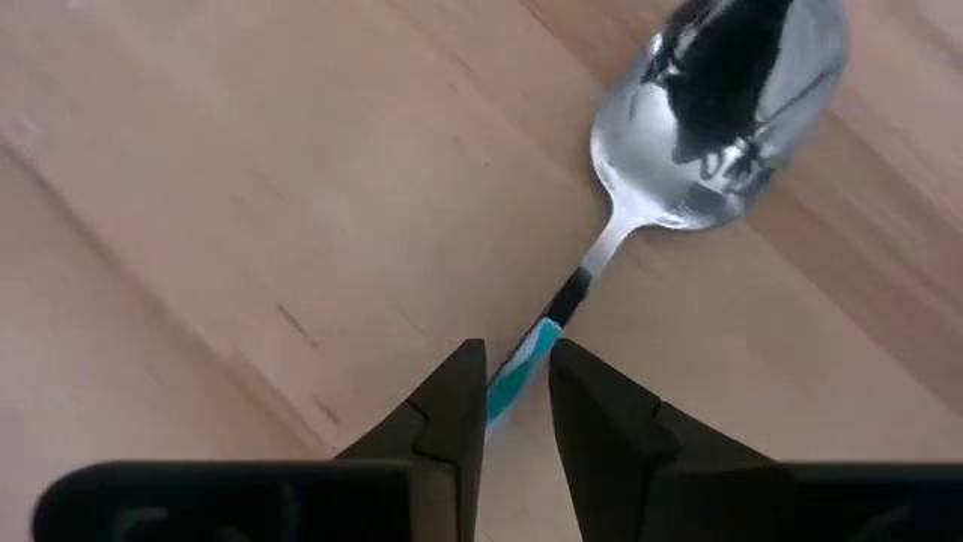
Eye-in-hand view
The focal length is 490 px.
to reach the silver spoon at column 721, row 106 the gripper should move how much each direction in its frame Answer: right by 1.4 in; up by 2.1 in; forward by 0.1 in
